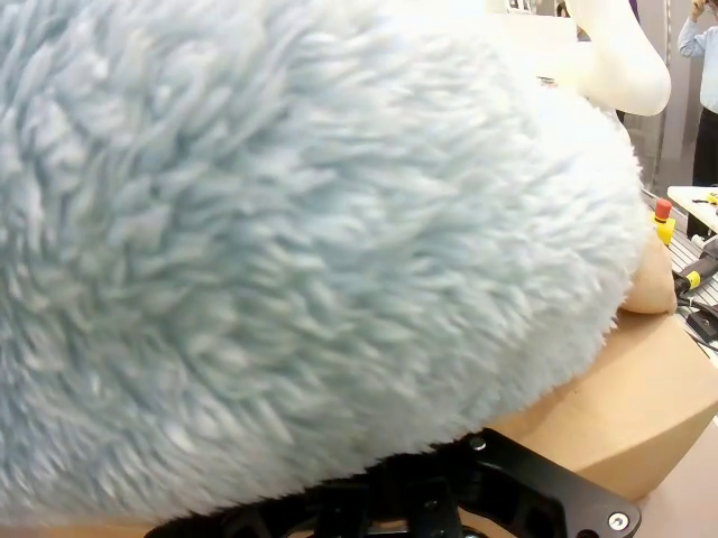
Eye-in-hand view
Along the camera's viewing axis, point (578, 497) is 7.3 cm out.
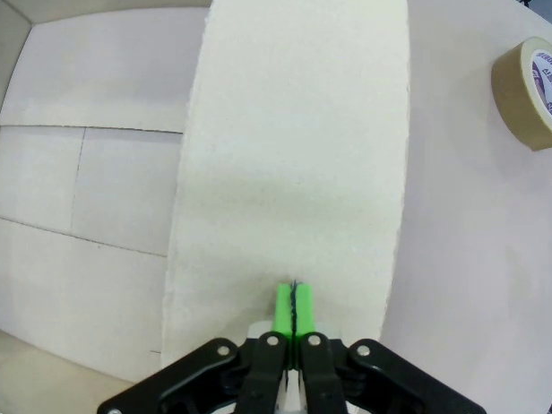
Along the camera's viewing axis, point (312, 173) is 14.1 cm out.
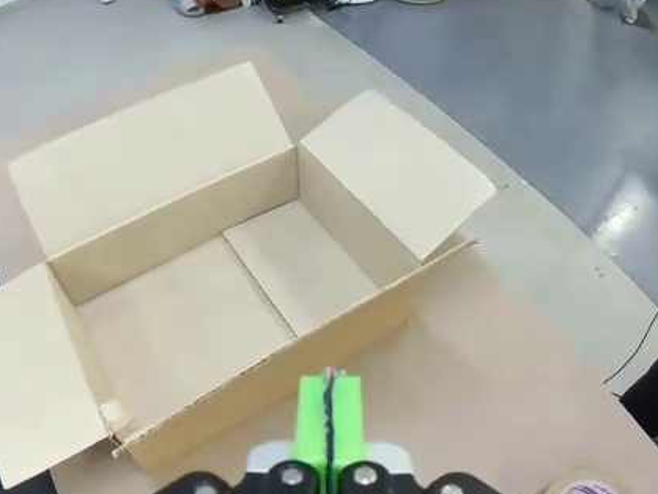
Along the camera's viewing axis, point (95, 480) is 52.9 cm out.
